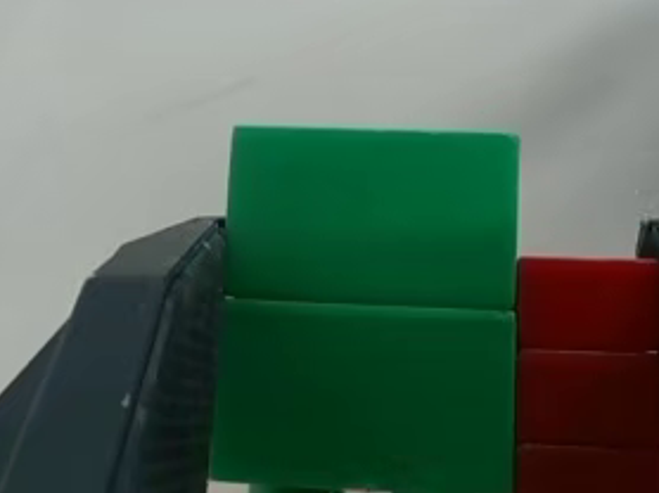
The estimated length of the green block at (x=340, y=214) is 3.1 centimeters.
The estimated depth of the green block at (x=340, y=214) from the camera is 10.0 centimeters.
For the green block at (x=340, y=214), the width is 1.9 centimeters.
